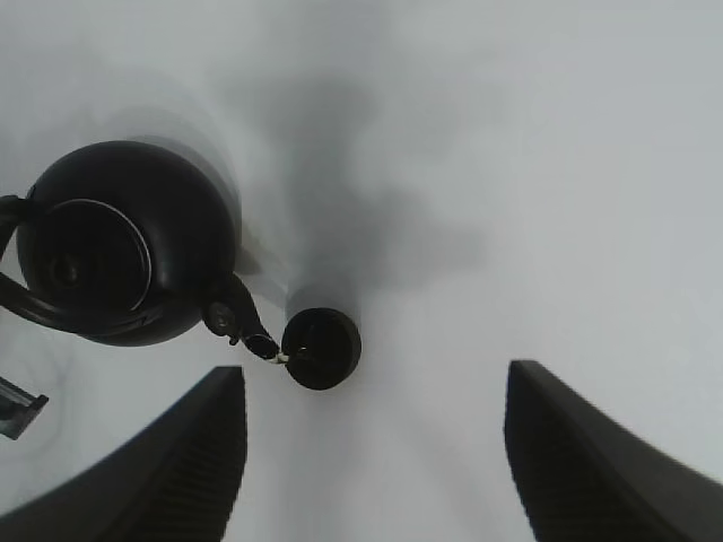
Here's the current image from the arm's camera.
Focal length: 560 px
**Question:** How far apart are the surface at (348,452) and the surface at (185,481) in real space, point to point? Answer in mm.
**Answer:** 315

**Question:** What's the camera-distance offset of the surface at (263,453) beyond the kettle at (123,243)? Answer in mm.
**Answer:** 97

**Question:** For this image, determine the depth of the surface at (688,63). Answer in mm.
**Answer:** 314

**Question:** Which would the camera see as farther away: the surface at (185,481) or the surface at (438,20)?
**Answer:** surface at (438,20)

**Question:** What's the z-distance of the teacup at (323,348) from the camera? Answer in mm.
**Answer:** 365

**Question:** Could you estimate how far the surface at (411,129) is from the camera? Answer in mm.
**Answer:** 369

**Question:** what depth is the surface at (348,452) at
Answer in mm.
**Answer:** 383

**Question:** depth from camera for the surface at (295,212)
Answer in mm.
**Answer:** 399

